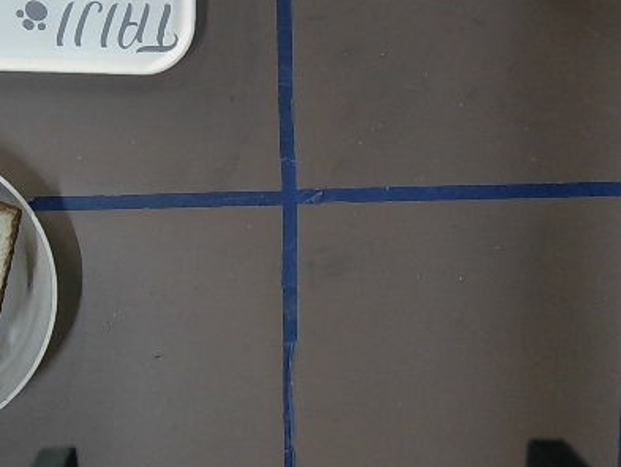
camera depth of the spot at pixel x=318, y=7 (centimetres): 48.6
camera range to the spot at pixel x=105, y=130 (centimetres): 48.5
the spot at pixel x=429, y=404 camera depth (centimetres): 53.4
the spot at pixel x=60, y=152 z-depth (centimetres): 48.5
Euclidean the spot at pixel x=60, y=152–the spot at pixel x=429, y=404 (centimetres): 31.0
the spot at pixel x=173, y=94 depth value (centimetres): 48.5
